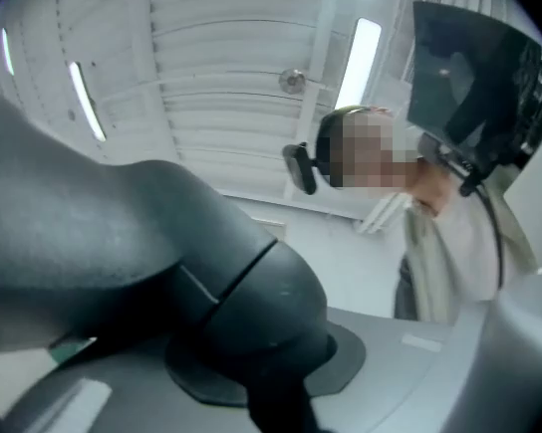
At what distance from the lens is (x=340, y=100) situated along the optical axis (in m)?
1.212

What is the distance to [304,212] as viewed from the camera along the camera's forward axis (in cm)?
242.7

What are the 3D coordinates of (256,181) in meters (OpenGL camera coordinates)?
(-0.215, 0.532, -2.244)

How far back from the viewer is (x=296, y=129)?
1.606 meters

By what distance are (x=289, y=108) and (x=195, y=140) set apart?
1278 mm

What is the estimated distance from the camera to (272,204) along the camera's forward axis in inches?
97.75

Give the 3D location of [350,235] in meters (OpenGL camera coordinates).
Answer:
(1.212, -0.278, -2.168)

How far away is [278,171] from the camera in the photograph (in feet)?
6.795

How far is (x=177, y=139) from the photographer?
1.777 metres

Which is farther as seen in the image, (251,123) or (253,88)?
(251,123)

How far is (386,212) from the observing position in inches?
70.00

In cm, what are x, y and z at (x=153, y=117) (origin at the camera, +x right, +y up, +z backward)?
(-137.3, 122.2, -132.5)

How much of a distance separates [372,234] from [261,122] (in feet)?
7.476

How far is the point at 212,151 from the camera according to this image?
191.4 cm

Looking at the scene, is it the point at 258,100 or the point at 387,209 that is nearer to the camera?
the point at 258,100

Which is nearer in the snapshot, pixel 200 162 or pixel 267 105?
pixel 267 105

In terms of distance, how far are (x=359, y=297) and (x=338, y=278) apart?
0.339 meters

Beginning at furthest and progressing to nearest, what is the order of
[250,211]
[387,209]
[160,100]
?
[250,211] → [387,209] → [160,100]

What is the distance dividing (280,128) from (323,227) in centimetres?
149.8

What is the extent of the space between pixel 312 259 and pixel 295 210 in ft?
2.860

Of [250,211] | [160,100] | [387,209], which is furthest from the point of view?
[250,211]

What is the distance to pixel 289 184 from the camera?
6.717 feet

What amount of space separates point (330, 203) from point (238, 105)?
1.811 m
